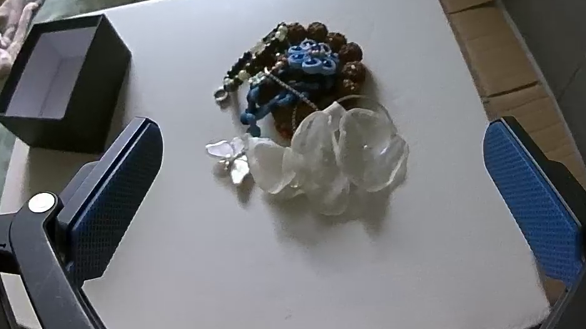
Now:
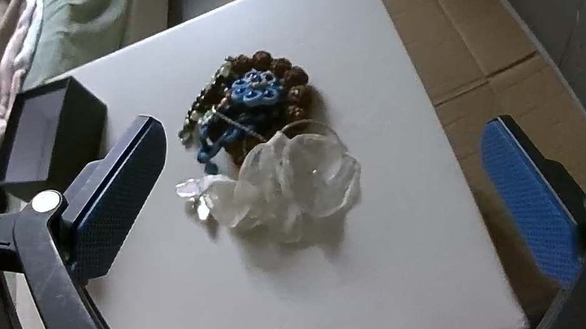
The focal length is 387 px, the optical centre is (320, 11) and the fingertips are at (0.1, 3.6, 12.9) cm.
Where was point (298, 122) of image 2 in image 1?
[352, 96]
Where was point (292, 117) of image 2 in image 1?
[346, 91]
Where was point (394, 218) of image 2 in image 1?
[438, 201]
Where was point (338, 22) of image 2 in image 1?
[393, 9]
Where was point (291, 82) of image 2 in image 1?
[348, 56]
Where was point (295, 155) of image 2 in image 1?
[350, 127]
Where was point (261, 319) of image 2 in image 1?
[290, 293]
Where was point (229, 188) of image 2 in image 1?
[276, 152]
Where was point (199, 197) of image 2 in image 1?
[234, 159]
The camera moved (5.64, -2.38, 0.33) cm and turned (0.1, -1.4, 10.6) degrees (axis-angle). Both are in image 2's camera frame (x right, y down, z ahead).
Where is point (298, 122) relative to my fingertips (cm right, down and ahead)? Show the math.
Same point in image 1: (352, 96)
Lens distortion: small
Without the rotation = (352, 96) rotated by (-0.1, 1.4, -10.6) degrees = (377, 89)
Shift in x = 377 − 298 = 79 px
Pixels from centre = 377 − 320 = 57 px
Depth = (focal length × move right − pixels from centre × move ahead) ÷ shift = (387 × 5.64 − 57 × 0.33) ÷ 79 = (2182.68 − 18.81) ÷ 79 = 2163.87 ÷ 79 = 27.4 cm
Right of the camera ≈ -1.6 cm
Down from the camera ≈ 8.0 cm
Offset = (right, down, depth) − fingertips = (-1.6, 8.0, 27.4) − (0.1, 3.6, 12.9) = (-1.7, 4.4, 14.5) cm
Between the fingers? no
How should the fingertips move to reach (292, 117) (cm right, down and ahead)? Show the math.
Same point in image 1: (346, 91)
Lens distortion: small
Without the rotation = (346, 91) rotated by (-0.1, 1.4, -10.6) degrees = (370, 85)
Shift in x = 370 − 292 = 78 px
Pixels from centre = 370 − 320 = 50 px
Depth = (focal length × move right − pixels from centre × move ahead) ÷ shift = (387 × 5.64 − 50 × 0.33) ÷ 78 = (2182.68 − 16.5) ÷ 78 = 2166.18 ÷ 78 = 27.8 cm
Right of the camera ≈ -2.1 cm
Down from the camera ≈ 7.8 cm
Offset = (right, down, depth) − fingertips = (-2.1, 7.8, 27.8) − (0.1, 3.6, 12.9) = (-2.2, 4.2, 14.9) cm
Between the fingers? no
